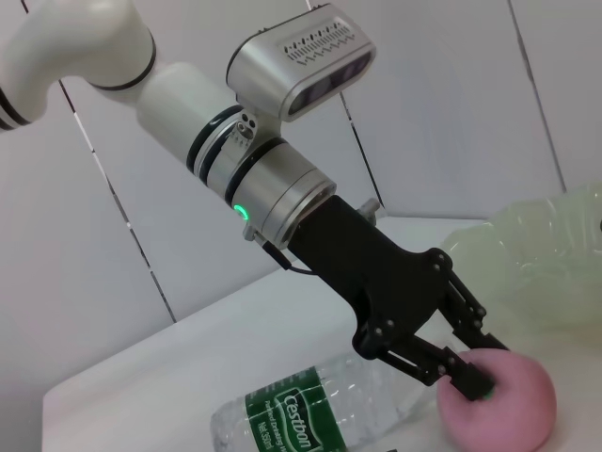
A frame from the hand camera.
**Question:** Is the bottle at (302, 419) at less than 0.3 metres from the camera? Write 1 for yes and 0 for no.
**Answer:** 0

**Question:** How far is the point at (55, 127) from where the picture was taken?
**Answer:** That's 0.810 metres.

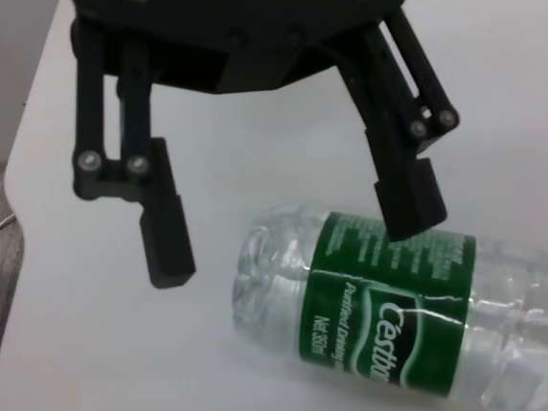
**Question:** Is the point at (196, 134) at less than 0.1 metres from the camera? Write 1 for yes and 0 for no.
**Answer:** 0

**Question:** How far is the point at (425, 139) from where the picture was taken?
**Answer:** That's 0.159 metres.

